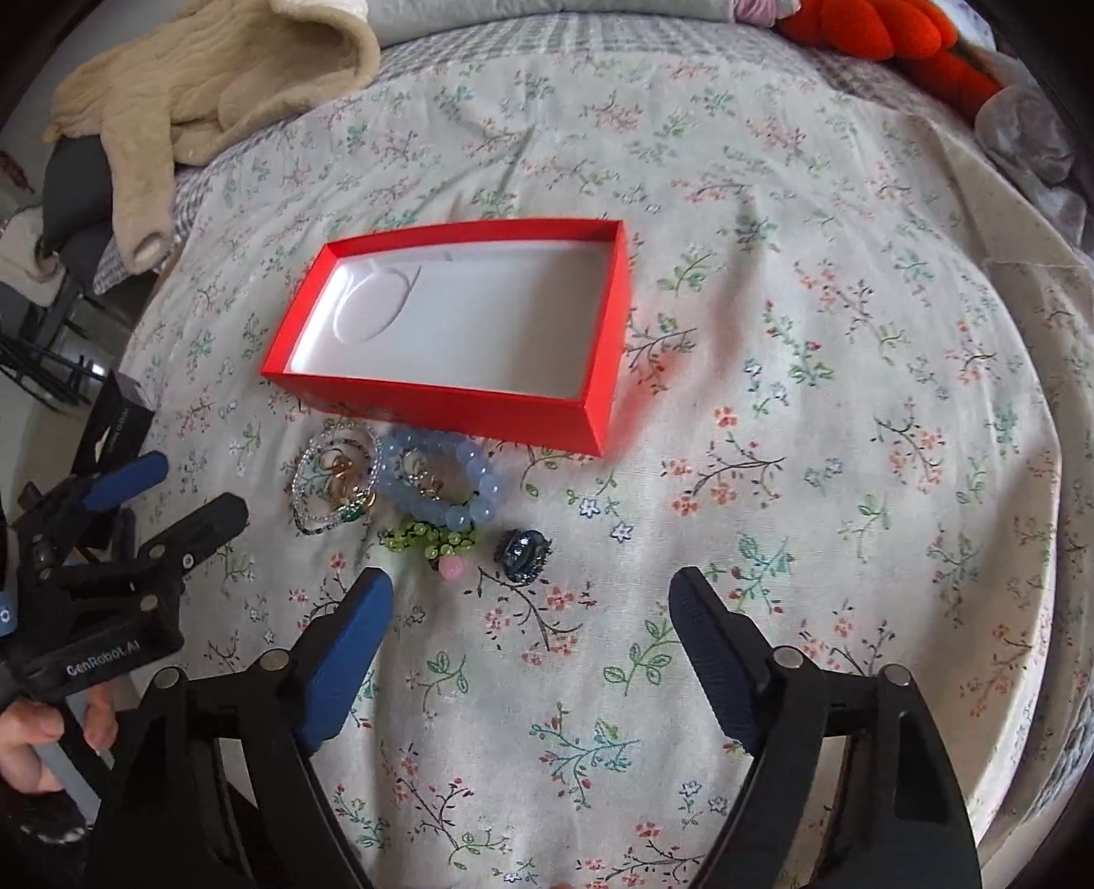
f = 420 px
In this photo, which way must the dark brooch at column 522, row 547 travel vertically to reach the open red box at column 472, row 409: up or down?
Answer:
up
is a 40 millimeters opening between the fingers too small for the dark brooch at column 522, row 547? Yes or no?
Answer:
no
